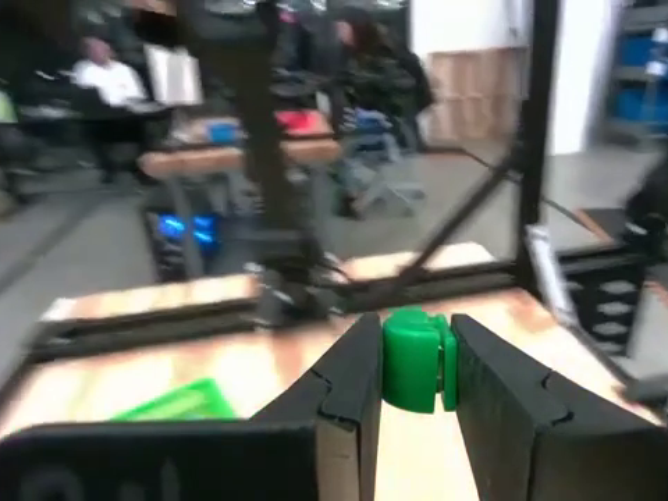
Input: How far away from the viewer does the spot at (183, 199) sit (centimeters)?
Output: 190.4
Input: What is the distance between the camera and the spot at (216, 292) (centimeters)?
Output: 78.3
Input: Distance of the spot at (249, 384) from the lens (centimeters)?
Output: 57.1
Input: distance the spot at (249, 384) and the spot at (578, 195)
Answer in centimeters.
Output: 351.1
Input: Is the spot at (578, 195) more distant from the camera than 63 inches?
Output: Yes.
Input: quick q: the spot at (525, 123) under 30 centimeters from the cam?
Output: No.
